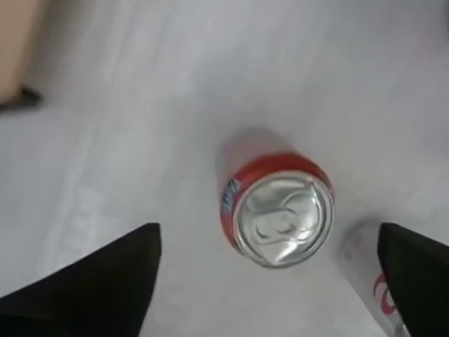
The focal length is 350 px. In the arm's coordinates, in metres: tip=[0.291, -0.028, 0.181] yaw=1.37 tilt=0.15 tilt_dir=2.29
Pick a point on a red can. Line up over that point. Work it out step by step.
Red can: pixel (276, 212)
Going straight down, the gripper lands at: (243, 186)
Gap right in the image ≈ 0.015 m
Gap up in the image ≈ -0.010 m
Image right, in the arm's axes = (cos(yaw), sin(yaw)) = (cos(1.37), sin(1.37)) = (0.199, 0.980)
Image up, in the arm's axes = (-sin(yaw), cos(yaw)) = (-0.980, 0.199)
Move = gap right * image right + gap up * image up = 0.015 * (0.199, 0.980) + (-0.010) * (-0.980, 0.199) = (0.013, 0.013) m
New position = tip + move = (0.291, -0.028) + (0.013, 0.013) = (0.304, -0.015) m
Length of the move = sqrt(0.013^2 + 0.013^2) = 0.018 m
Lined up to begin with (within 0.02 m)? 0.018 < 0.02, so yes
